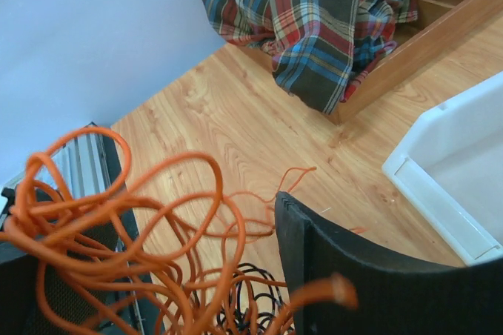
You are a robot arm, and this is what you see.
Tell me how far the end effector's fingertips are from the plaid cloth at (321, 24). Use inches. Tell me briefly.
About 10 inches from the plaid cloth at (321, 24).
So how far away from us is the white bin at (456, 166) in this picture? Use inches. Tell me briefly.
Depth: 12 inches.
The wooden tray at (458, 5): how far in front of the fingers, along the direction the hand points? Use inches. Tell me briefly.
11 inches forward.
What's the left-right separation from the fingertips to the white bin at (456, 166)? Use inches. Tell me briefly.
10 inches right or so.
